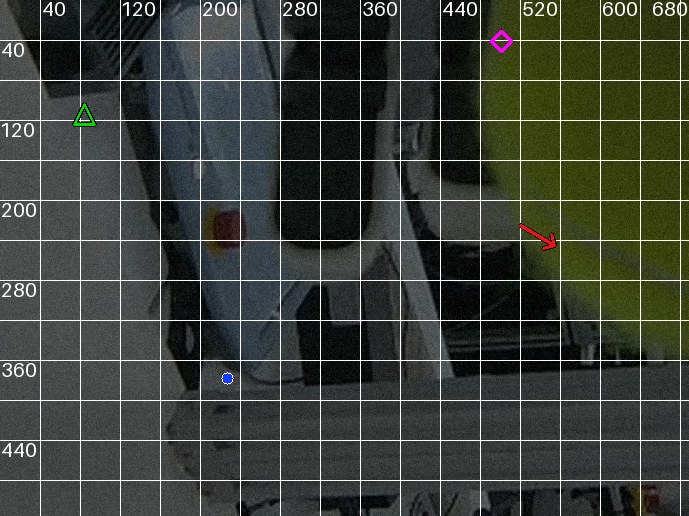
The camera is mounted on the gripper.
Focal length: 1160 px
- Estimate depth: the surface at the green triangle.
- It's 77.9cm away.
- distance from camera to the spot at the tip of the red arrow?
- 12.1cm from the camera.
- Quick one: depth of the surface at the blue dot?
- 95.7cm.
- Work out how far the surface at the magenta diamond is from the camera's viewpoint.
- I'd estimate 11.2cm.
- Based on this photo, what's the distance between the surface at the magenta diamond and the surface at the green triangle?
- That's roughly 69.5cm.
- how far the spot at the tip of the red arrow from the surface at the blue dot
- Roughly 84.8cm.
